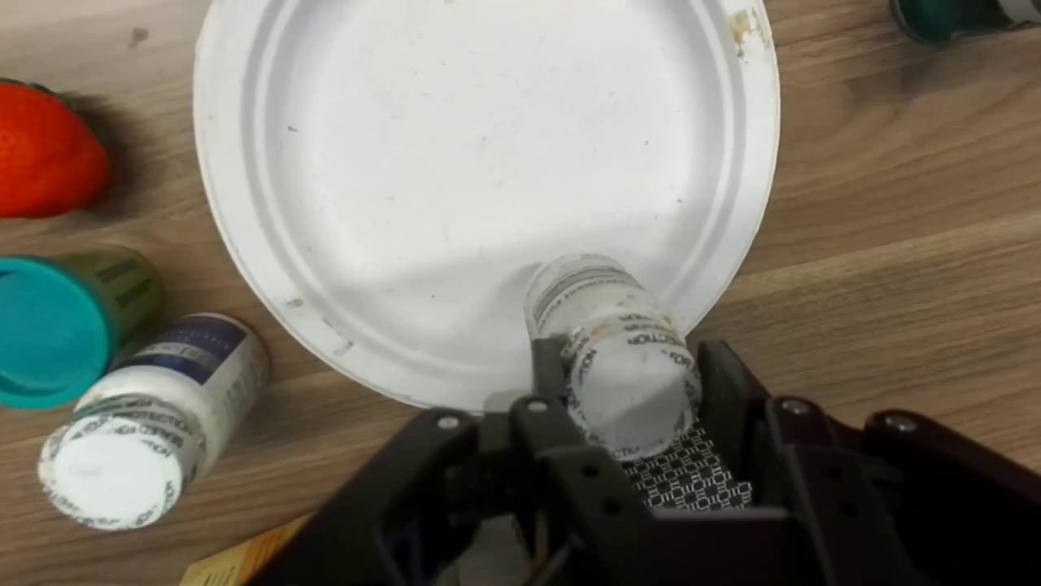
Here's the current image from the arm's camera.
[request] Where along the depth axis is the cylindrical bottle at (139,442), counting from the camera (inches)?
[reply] Approx. 7.0 inches
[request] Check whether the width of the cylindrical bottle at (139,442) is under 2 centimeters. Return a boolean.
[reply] False
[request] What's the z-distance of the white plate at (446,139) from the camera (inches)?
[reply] Approx. 9.4 inches
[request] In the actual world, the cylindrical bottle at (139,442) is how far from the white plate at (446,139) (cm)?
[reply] Approx. 14.8 centimeters
